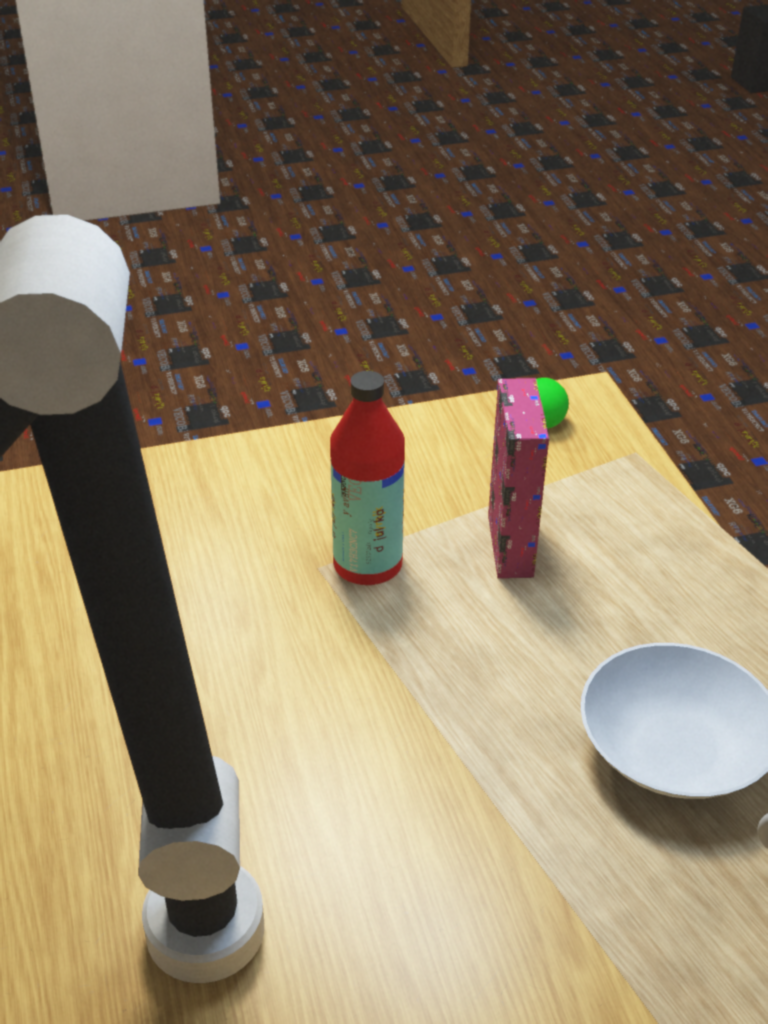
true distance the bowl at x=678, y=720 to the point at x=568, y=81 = 10.8 feet
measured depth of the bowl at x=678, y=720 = 3.8 feet
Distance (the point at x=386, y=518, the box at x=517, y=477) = 0.4 feet
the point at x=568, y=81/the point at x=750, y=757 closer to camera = the point at x=750, y=757
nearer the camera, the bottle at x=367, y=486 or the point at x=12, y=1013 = the point at x=12, y=1013
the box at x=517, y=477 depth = 4.0 feet
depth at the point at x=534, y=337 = 9.6 feet
